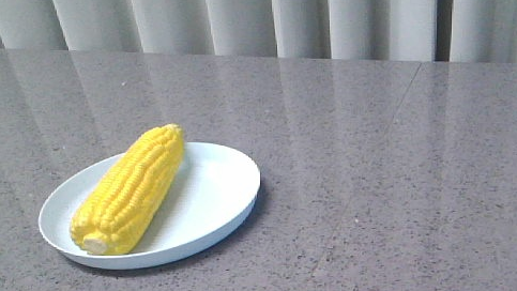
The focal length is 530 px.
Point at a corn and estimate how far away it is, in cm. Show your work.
Pixel: (111, 220)
Edges: (109, 170), (158, 209)
Apparent size = sqrt((158 - 109)**2 + (209 - 170)**2) = 63 px
Physical size ~ 5.0 cm
Distance from the camera = focal length * physical size / apparent size = 530 * 5.0 / 63 = 42.1 cm
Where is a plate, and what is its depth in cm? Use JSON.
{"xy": [209, 201], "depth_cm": 47.0}
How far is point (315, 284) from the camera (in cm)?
37.4
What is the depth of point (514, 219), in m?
0.419
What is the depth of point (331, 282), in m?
0.372
